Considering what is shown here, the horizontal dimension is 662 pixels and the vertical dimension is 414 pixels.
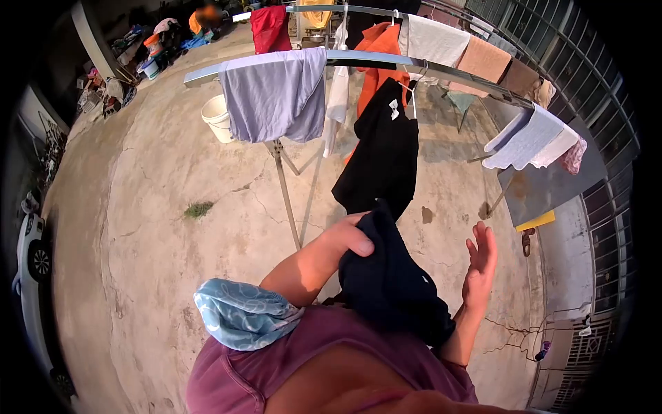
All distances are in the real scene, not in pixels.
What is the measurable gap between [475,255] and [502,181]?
1.988 m

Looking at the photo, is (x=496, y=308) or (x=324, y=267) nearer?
(x=324, y=267)

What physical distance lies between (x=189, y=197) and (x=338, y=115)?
1391 millimetres

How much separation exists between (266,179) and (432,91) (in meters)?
2.101

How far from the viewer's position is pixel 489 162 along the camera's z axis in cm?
69.3

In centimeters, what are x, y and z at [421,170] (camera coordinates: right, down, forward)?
(83.5, -31.9, 164.4)

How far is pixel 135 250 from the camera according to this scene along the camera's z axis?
4.389ft

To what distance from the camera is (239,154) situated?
1658 mm

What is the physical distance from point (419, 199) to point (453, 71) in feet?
7.137

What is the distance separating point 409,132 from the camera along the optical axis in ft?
1.346

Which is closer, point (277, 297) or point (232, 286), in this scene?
point (232, 286)

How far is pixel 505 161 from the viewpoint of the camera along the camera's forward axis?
648 millimetres

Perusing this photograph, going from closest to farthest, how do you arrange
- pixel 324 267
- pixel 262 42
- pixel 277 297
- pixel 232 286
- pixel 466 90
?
pixel 232 286 < pixel 277 297 < pixel 324 267 < pixel 262 42 < pixel 466 90

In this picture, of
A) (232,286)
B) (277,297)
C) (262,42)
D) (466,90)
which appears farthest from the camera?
(466,90)

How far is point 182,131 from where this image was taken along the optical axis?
5.775 ft

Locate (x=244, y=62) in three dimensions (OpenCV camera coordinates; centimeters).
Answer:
(-14.4, -26.2, 29.7)

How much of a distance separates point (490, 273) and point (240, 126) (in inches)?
24.48

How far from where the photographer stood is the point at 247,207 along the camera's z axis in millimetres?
1484

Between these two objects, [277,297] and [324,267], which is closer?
[277,297]

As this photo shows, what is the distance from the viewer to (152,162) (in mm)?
1588

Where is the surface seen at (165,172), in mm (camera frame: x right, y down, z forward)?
(-1518, -338, 1584)

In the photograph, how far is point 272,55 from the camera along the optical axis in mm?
298

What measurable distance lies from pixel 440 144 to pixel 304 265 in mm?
1955
